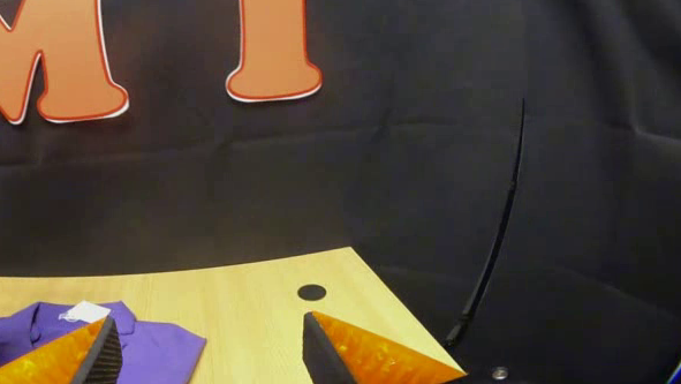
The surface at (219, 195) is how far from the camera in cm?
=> 63.5
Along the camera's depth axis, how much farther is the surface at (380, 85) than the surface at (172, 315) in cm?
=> 8.9
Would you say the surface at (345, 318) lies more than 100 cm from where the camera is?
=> no
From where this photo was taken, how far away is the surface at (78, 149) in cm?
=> 47.1
